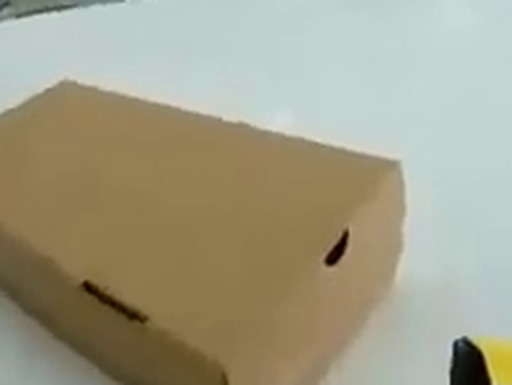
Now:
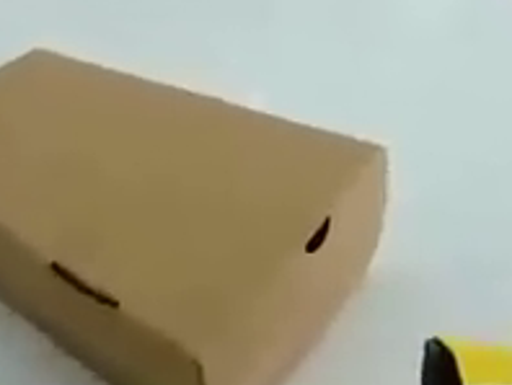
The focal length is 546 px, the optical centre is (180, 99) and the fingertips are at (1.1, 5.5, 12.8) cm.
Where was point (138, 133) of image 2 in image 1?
[164, 157]
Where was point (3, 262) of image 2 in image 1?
[36, 283]
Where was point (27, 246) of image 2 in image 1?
[59, 268]
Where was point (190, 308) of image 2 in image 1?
[215, 320]
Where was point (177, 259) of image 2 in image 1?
[202, 275]
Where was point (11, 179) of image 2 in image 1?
[43, 205]
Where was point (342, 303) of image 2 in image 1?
[369, 312]
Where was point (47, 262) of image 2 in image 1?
[79, 282]
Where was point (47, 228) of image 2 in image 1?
[79, 251]
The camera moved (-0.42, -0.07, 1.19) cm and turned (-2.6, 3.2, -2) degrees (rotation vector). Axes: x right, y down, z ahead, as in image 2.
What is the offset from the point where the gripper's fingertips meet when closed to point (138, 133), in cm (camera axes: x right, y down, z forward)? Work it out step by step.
Match in image 1: (164, 157)
Lens distortion: small
With the camera's turn undone = (164, 157) rotated by (2.6, -3.2, 2) degrees = (132, 131)
Shift in x = 132 − 138 = -6 px, too small to triangulate
Depth by eye ≈ 30.7 cm
Right of the camera = (x − centre x) × depth / focal length = (138 − 180) × 30.7 / 546 = -2.4 cm
Down from the camera = (y − centre y) × depth / focal length = (133 − 99) × 30.7 / 546 = 1.9 cm
Offset = (right, down, depth) − fingertips = (-2.4, 1.9, 30.7) − (1.1, 5.5, 12.8) = (-3.5, -3.6, 17.9) cm
If I closed now, would that point be between the fingertips? no
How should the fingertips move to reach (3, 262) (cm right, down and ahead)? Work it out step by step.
Match in image 1: (36, 283)
Lens distortion: too large to triangulate
Depth by eye ≈ 26.4 cm
Right of the camera ≈ -9.2 cm
Down from the camera ≈ 8.5 cm
Offset = (right, down, depth) − fingertips = (-9.2, 8.5, 26.4) − (1.1, 5.5, 12.8) = (-10.3, 3.0, 13.6) cm
If I closed now, would that point be between the fingertips? no
